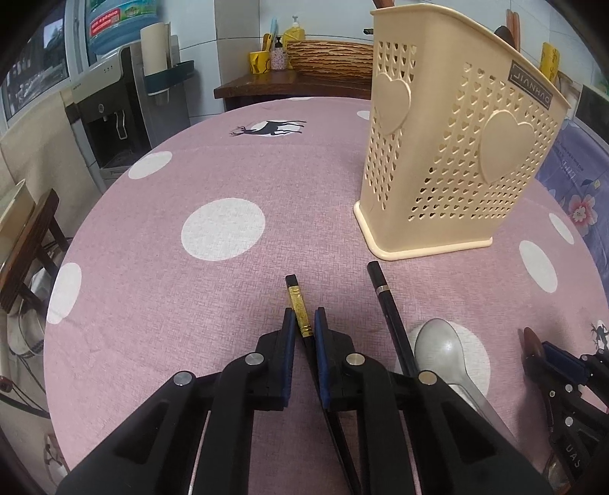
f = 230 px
Query: Quick one: the round table at pixel (228, 171) nearer the lens than the silver spoon at pixel (438, 350)? (yes/no)
Result: no
Query: hey which is further back, the wicker basket at pixel (327, 57) or the spot at pixel (295, 235)
Result: It would be the wicker basket at pixel (327, 57).
Query: Please tell me whether the spot at pixel (485, 194) or the cream perforated utensil holder at pixel (449, 160) is farther from the camera.
Result: The spot at pixel (485, 194) is farther.
Query: From where the camera sits, does the spot at pixel (421, 77) lie nearer than the spot at pixel (181, 86)? (yes/no)
Result: yes
Query: From the camera, how far is the spot at pixel (312, 95)?
Result: Around 56.0 cm.
Query: Tell me the distance between the camera and the spot at pixel (291, 246).
Result: Roughly 16.3 cm.
Query: What distance separates the wicker basket at pixel (327, 57) from the round table at pixel (228, 171)?
Result: Best guess: 56.6 cm.
Query: How far is the spot at pixel (375, 330) from me, looking through this camera?
Result: About 12.5 cm.
